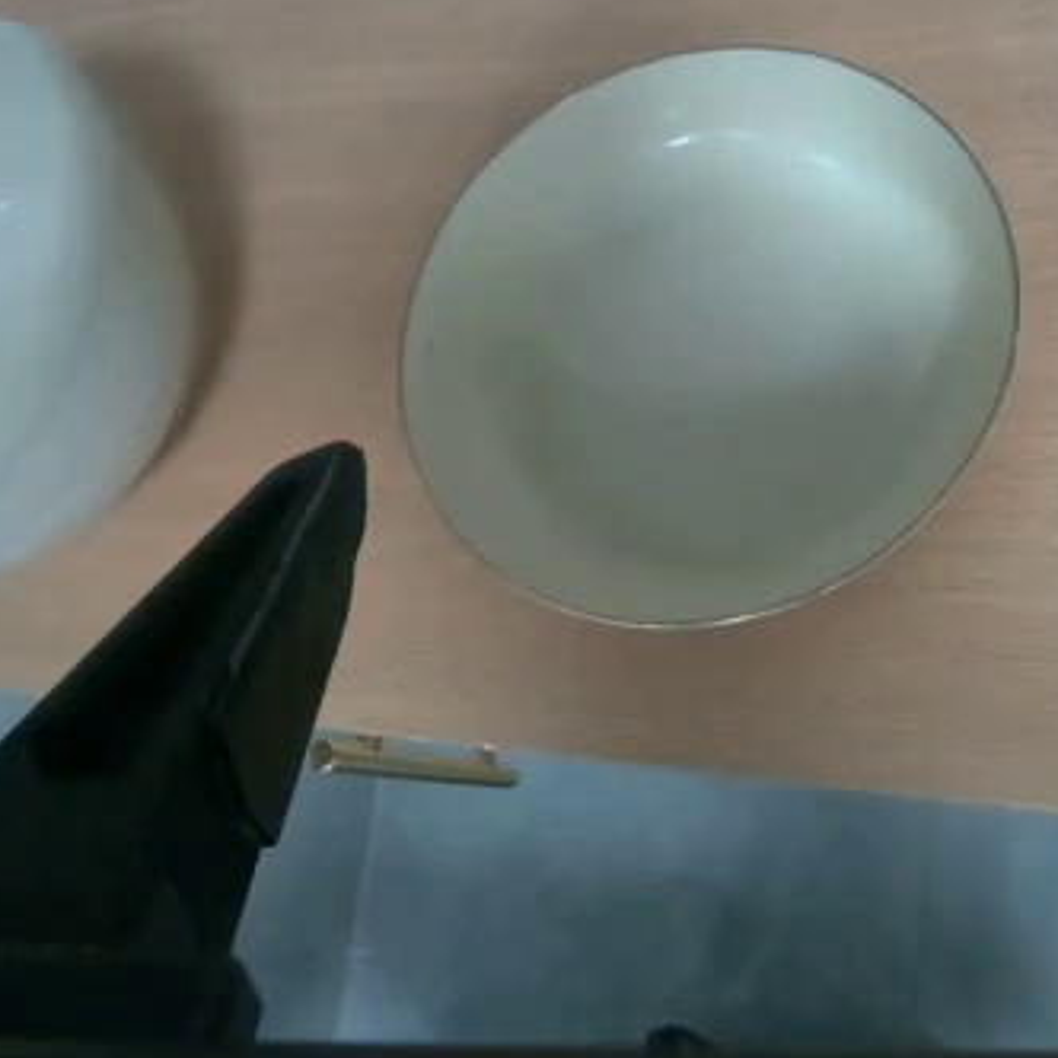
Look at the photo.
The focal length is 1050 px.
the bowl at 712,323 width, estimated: 153 mm
